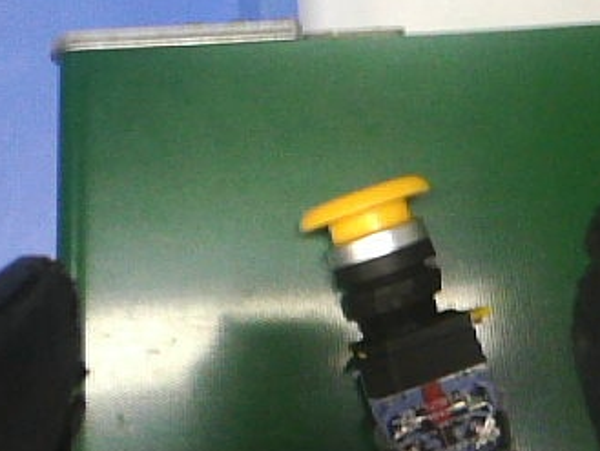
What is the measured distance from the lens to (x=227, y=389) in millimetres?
268

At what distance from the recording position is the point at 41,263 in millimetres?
105

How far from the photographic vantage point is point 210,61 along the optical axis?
0.920ft

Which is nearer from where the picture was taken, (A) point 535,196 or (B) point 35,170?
(A) point 535,196

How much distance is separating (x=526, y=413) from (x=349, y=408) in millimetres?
51

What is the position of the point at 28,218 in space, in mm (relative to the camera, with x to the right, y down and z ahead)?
(-101, -3, 342)

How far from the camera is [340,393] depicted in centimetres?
26.8

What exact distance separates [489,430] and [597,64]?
4.71 inches

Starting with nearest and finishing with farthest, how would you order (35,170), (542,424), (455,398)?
(455,398) < (542,424) < (35,170)

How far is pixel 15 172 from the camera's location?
344 mm

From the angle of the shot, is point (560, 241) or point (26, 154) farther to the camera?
point (26, 154)

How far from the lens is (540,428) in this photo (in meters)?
0.27

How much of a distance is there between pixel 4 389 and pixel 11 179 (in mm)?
265

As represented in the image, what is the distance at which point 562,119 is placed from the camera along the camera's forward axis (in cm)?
27.8

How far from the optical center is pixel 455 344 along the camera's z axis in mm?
240

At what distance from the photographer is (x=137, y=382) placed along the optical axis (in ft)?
0.88

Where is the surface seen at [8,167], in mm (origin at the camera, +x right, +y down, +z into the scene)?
(-110, -22, 344)

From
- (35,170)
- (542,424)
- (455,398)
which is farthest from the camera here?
(35,170)

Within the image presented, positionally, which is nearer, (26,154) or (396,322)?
(396,322)

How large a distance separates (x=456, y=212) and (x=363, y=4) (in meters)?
0.12

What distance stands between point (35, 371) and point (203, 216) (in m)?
0.18

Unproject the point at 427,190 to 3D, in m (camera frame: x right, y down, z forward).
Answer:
(0.039, -0.011, 0.275)

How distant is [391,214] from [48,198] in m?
0.15
